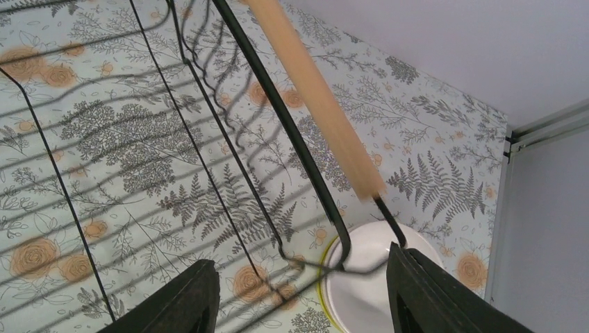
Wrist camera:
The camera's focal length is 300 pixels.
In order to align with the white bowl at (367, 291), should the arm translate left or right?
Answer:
Right.
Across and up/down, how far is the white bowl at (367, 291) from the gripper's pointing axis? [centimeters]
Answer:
6.7 cm to the right; 17.1 cm down.
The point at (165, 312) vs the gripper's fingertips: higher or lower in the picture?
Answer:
Lower.
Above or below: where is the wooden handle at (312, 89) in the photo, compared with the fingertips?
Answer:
Above.
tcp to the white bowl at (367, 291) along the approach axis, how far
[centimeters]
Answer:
15.0 cm.
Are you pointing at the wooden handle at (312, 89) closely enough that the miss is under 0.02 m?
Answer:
No.
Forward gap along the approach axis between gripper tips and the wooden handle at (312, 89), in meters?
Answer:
0.120 m.
